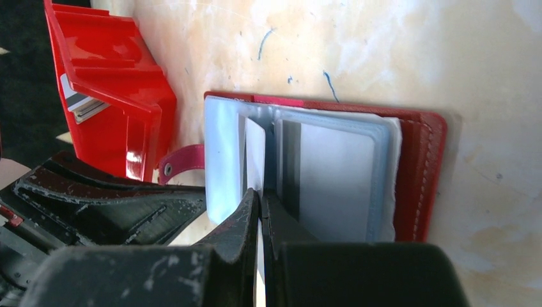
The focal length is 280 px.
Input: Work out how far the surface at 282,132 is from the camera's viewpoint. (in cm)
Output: 14.3 centimeters
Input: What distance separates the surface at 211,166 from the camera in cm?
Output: 19.6 centimeters
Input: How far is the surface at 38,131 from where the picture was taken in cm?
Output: 45.5 centimeters
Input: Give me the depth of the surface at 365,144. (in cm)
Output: 10.7 centimeters
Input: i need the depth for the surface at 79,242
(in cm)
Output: 18.4 centimeters
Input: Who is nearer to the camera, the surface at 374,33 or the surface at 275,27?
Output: the surface at 374,33
